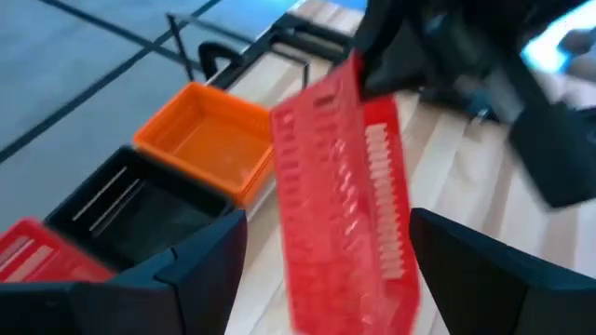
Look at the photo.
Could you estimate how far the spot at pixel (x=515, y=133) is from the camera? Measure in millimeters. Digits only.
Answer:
110
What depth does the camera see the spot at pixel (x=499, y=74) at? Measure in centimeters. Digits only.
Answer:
12.1
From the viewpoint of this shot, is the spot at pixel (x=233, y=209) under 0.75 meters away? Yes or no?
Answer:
yes
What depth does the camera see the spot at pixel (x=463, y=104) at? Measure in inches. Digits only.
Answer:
20.2
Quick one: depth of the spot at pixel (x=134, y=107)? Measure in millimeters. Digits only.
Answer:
1690
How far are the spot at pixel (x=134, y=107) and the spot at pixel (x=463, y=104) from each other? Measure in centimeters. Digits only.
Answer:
171.0
